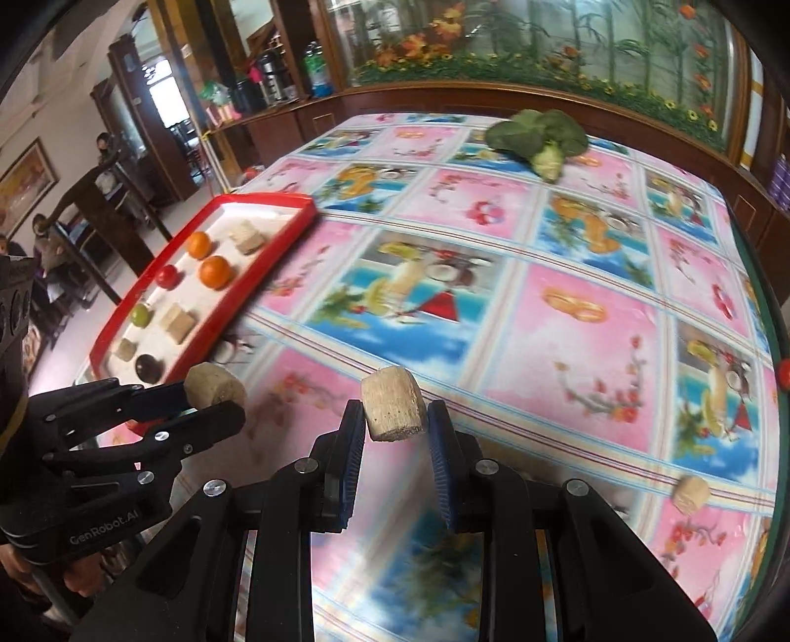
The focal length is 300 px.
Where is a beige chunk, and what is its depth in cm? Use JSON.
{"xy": [396, 415], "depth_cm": 10.8}
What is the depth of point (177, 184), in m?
2.618
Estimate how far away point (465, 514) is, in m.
0.061
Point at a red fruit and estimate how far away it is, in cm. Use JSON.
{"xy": [168, 277], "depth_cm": 28.6}
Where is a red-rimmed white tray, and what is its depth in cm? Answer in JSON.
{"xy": [278, 215], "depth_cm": 33.9}
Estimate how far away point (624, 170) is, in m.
0.294
